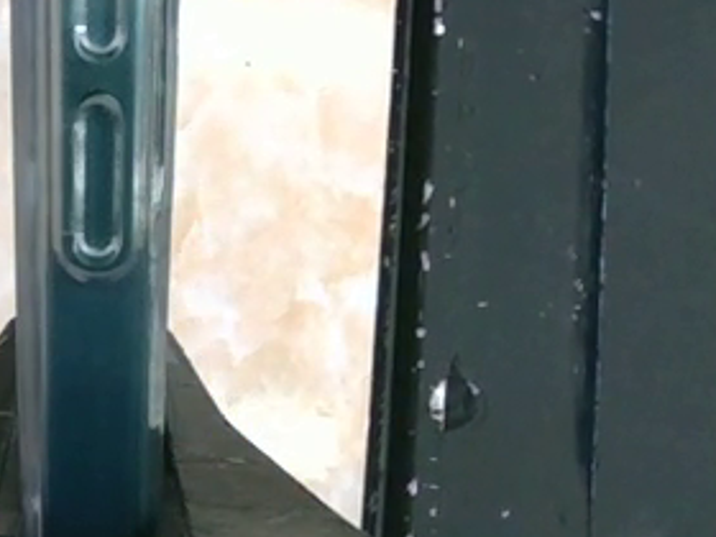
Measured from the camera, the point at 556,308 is 15.2 in away.
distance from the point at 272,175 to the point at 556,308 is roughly 4.1 in
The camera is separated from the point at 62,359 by 2.9 in.
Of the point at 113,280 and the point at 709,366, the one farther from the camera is the point at 709,366.
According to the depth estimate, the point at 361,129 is 14.4 in from the camera.
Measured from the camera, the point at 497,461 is 14.7 in away.
